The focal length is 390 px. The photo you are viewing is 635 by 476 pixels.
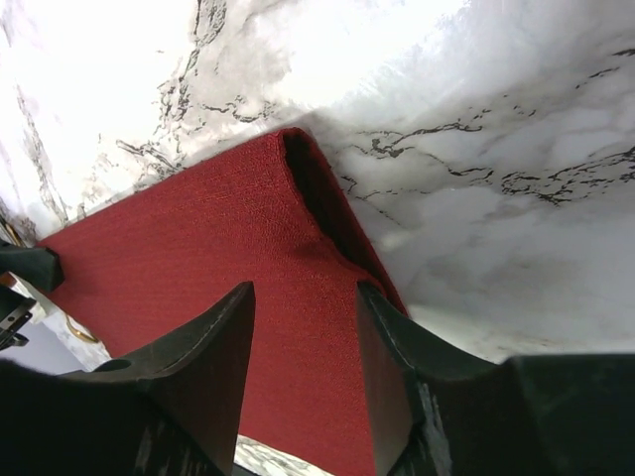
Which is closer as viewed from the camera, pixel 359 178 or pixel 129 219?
pixel 359 178

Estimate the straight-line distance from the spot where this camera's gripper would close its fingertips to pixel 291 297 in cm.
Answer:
3.0

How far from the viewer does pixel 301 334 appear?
0.634 feet

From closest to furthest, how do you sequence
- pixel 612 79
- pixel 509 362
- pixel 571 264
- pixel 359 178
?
pixel 509 362, pixel 612 79, pixel 571 264, pixel 359 178

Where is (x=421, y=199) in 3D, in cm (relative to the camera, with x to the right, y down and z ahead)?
(2.9, -1.2, 11.4)

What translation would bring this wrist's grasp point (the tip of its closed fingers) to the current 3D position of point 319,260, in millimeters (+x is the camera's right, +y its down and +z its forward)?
(6, -12, 0)

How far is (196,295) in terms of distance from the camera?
24.1 cm

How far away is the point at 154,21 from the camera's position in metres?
0.133

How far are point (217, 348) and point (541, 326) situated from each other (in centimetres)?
9.4

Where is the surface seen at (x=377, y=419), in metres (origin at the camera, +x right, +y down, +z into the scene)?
(0.015, 0.047, 0.100)

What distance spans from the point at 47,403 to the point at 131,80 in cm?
15.1

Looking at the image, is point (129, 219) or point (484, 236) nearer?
point (484, 236)

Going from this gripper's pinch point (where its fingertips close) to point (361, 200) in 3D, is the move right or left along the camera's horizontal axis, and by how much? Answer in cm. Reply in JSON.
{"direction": "right", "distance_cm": 2.0}

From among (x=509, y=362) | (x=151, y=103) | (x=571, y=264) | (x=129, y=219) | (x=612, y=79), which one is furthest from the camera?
(x=129, y=219)

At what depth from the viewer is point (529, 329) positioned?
119 mm

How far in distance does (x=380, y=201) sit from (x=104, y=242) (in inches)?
9.49

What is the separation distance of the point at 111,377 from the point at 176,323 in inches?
9.93

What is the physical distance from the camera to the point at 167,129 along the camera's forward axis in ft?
0.540

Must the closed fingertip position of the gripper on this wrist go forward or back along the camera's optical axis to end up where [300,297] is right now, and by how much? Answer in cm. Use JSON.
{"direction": "forward", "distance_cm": 2.4}

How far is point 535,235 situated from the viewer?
101mm

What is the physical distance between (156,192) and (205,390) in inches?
5.45

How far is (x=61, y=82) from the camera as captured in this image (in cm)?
19.2

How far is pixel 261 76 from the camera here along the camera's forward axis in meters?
0.121

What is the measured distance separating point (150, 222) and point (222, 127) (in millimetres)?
101

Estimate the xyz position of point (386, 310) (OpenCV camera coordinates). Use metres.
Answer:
(0.019, 0.020, 0.111)

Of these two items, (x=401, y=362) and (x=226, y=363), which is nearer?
(x=401, y=362)

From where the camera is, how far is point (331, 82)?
0.108 metres
